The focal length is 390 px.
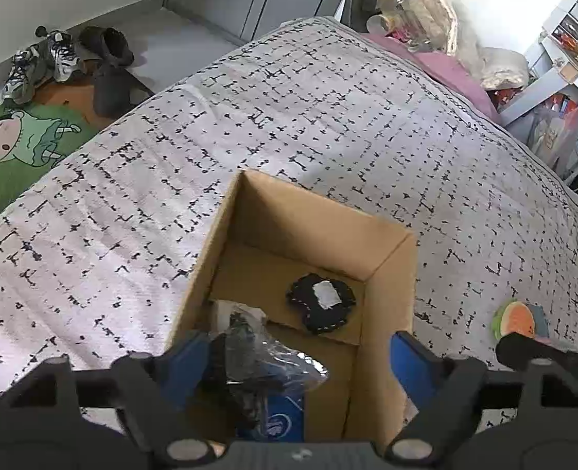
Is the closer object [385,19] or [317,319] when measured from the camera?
[317,319]

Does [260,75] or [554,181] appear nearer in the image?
[260,75]

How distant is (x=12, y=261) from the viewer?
27.1cm

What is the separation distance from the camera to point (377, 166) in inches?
19.74

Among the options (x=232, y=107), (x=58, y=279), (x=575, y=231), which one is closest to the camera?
(x=58, y=279)

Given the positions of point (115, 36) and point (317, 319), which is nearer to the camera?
point (317, 319)

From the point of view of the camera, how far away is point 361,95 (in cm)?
58.9

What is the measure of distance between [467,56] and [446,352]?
0.803m

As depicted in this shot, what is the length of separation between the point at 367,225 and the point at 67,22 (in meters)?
1.402

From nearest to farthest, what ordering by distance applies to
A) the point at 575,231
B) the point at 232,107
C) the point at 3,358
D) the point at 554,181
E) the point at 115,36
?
the point at 3,358 < the point at 232,107 < the point at 575,231 < the point at 554,181 < the point at 115,36

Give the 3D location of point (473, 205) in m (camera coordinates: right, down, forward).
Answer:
(0.270, -0.045, 0.515)

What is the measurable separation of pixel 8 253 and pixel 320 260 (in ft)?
0.958

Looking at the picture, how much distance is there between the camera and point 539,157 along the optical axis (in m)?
0.979

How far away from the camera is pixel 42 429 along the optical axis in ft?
0.183

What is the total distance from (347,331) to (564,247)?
498mm

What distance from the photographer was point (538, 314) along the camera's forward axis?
1.342 feet

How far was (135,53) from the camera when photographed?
4.000 ft

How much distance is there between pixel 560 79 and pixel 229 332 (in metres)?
0.826

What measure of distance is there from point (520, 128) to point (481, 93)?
1.308ft

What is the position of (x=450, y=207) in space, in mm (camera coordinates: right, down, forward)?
(221, -39, 494)

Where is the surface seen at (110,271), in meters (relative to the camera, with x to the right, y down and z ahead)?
(-0.156, 0.031, 0.310)

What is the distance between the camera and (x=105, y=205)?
337 mm

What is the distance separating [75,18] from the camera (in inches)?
43.29
